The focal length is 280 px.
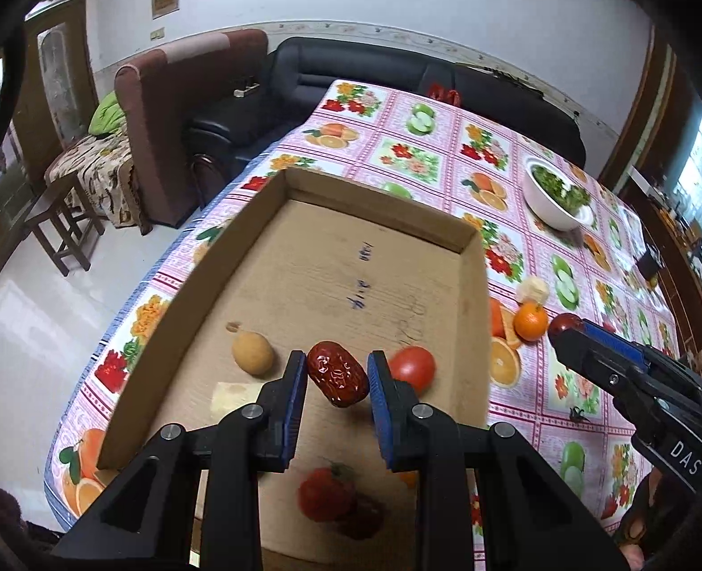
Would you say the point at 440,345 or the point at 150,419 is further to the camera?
the point at 440,345

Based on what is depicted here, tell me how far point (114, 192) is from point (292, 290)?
1.560m

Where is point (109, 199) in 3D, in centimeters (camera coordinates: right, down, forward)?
(-139.5, -50.8, 108.1)

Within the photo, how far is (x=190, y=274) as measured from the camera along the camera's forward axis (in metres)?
0.166

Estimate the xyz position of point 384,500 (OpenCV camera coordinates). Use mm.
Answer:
(23, 134, 134)

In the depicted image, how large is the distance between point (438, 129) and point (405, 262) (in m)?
0.312

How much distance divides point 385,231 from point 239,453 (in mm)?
242

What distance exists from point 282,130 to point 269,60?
51.8 cm

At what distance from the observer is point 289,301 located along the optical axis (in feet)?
0.681

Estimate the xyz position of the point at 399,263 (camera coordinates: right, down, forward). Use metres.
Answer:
(0.045, -0.020, 0.248)

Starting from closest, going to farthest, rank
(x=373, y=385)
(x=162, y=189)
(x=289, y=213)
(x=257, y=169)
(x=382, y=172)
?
(x=373, y=385) → (x=289, y=213) → (x=257, y=169) → (x=382, y=172) → (x=162, y=189)

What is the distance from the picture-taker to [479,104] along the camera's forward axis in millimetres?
1065

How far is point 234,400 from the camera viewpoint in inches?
5.21

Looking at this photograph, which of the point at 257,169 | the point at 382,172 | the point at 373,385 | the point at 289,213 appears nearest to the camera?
the point at 373,385

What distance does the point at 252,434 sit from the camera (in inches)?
2.73

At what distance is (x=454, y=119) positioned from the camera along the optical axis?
41.5cm

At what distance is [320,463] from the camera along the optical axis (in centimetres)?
14.3

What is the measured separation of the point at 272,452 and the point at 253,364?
10.0 cm

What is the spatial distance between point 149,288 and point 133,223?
153.0 cm

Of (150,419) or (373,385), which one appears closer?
(373,385)

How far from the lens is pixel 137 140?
31.49 inches

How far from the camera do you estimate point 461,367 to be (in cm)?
19.2

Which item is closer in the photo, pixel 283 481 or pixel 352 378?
pixel 352 378
